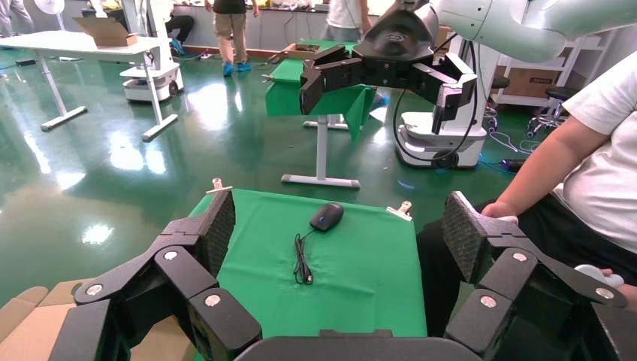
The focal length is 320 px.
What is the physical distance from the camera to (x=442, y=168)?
2271 mm

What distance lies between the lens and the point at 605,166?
0.655 m

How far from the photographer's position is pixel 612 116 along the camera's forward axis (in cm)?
64.9

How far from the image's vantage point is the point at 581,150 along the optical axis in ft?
2.305

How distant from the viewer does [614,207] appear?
0.633m

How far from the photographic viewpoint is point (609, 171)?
648mm
